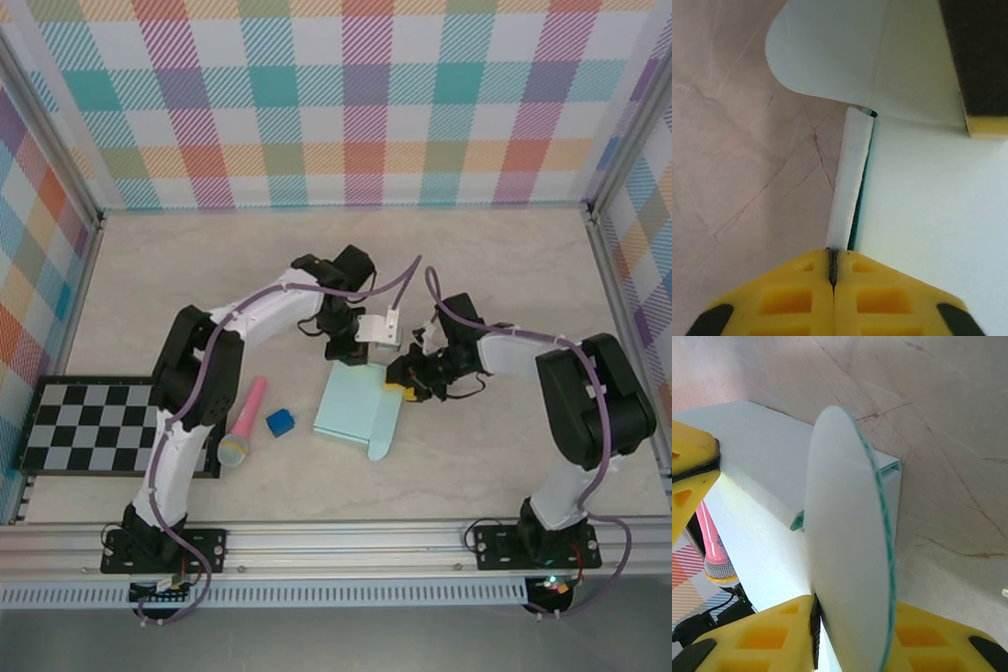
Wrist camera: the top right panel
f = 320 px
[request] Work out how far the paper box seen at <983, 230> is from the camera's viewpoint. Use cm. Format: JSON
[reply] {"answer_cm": 12.2}
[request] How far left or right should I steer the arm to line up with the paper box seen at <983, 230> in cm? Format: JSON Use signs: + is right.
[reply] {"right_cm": 5.7}
